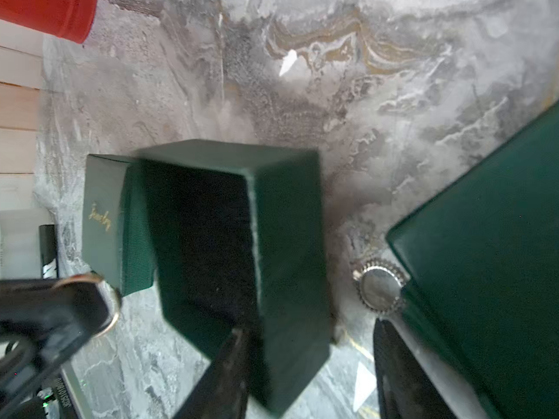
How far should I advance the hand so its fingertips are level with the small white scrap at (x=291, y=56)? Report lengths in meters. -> 0.083
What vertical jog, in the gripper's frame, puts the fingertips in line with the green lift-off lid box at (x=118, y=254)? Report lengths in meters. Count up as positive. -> -0.046
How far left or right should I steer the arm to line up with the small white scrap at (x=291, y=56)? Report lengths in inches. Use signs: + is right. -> -0.5
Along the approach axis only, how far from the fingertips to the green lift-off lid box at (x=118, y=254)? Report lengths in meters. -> 0.089
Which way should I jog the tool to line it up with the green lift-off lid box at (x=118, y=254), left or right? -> left
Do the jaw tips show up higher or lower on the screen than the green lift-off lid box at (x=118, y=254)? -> lower
